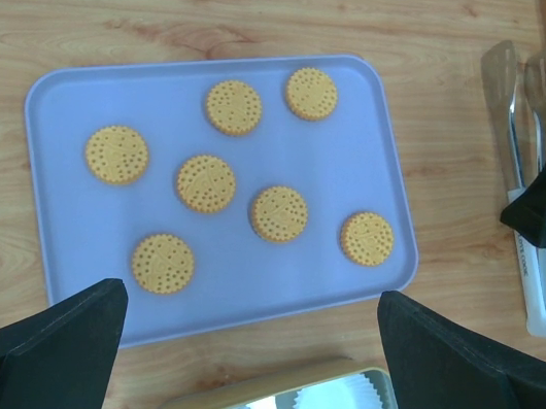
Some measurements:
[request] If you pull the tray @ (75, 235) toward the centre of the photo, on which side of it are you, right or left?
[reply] Right.
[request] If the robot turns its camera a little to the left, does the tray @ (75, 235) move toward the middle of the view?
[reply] Yes.
